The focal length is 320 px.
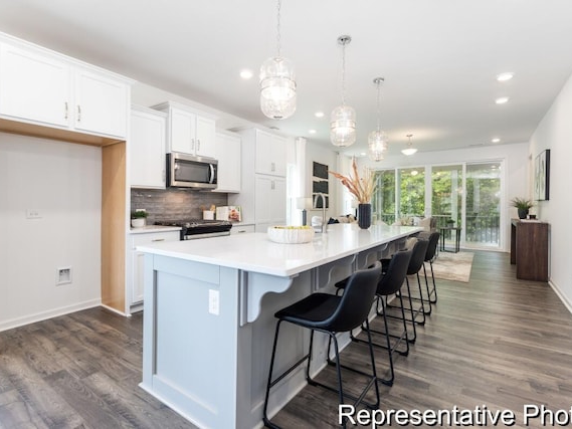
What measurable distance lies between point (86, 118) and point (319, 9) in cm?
227

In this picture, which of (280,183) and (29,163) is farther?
(280,183)

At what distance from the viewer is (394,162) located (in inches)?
377

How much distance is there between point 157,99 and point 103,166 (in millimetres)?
1233

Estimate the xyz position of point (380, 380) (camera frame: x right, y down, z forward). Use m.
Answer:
(0.62, 1.10, 2.11)

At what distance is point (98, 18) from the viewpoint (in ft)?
8.49

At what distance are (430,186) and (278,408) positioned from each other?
8560 millimetres

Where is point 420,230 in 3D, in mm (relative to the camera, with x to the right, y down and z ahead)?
(1638, 196, 3892)

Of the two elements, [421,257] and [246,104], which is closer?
[421,257]

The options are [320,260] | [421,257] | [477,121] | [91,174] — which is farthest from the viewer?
[477,121]

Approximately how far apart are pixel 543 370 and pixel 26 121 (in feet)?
14.4

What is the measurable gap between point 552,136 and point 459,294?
2857 millimetres

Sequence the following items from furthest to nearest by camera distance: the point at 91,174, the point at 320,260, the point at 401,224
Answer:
1. the point at 401,224
2. the point at 91,174
3. the point at 320,260

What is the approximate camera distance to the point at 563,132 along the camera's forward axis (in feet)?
13.4

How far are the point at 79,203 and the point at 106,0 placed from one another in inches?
79.7

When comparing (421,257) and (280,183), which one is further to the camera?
(280,183)

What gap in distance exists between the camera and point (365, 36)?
115 inches

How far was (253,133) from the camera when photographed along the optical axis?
4994mm

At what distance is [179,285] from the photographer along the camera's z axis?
1777 millimetres

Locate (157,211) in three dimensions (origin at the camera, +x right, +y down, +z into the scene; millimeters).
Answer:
(-1690, -40, 4101)

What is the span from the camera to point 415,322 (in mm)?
3174

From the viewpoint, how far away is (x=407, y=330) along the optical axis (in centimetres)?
296

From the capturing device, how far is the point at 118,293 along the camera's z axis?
3.34m
